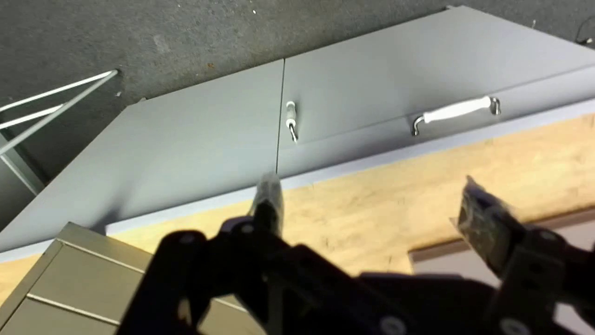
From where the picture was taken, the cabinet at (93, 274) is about 48.4 cm away.
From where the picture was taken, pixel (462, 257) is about 50.5 cm away.
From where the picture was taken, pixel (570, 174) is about 48.6 cm away.
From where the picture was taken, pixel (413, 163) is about 46.7 cm away.
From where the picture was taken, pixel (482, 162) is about 47.1 cm away.
